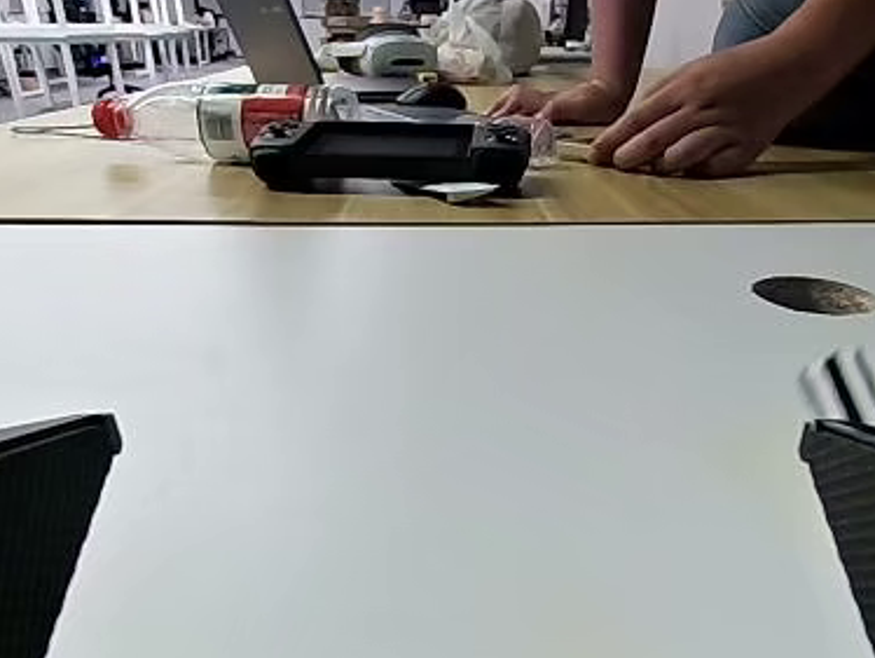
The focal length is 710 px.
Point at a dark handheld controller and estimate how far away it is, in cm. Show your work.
Pixel: (295, 153)
Opposite edges: (251, 158), (529, 158)
Size in pixels = 529 - 251 = 278 px
Actual size ≈ 19.5 cm
Depth = focal length · actual size / size in pixels = 710 · 19.5 / 278 = 49.8 cm
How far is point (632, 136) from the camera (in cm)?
59.3
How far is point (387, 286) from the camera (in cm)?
32.9
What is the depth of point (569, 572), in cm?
16.2
